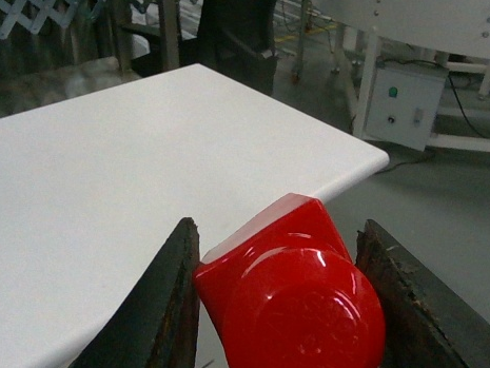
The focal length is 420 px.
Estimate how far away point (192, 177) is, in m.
0.58
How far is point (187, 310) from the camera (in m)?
0.08
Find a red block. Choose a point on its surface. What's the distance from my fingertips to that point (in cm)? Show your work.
Where the fingertips would meet: pixel (277, 243), depth ≈ 10.1 cm
Red block: pixel (292, 316), depth ≈ 6.9 cm
Forward = object depth - fingertip depth = 6.9 - 10.1 = -3.2 cm
Right of the fingertips ≈ 0.0 cm
Down from the fingertips ≈ 0.5 cm
Distance = sqrt(forward^2 + right^2 + down^2) = sqrt((-3.2)^2 + 0.0^2 + 0.5^2) = 3.2 cm
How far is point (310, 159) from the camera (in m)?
0.61
